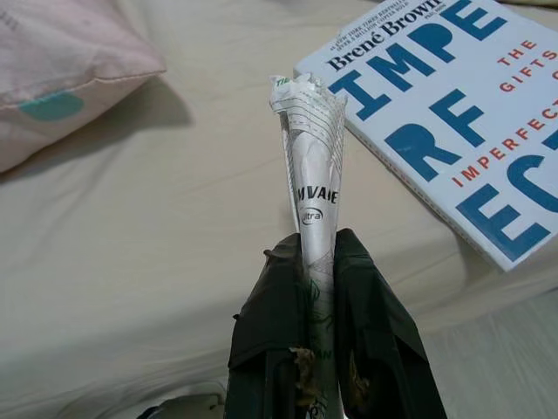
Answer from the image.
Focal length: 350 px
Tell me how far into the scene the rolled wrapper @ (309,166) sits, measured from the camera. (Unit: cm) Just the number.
9.4
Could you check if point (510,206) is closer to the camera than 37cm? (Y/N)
Y
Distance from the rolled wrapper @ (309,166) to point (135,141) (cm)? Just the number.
21.1
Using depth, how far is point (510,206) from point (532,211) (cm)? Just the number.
1.0
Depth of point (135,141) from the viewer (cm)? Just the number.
26.6
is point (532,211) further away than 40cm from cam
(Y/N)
N
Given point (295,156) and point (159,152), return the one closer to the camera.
point (295,156)
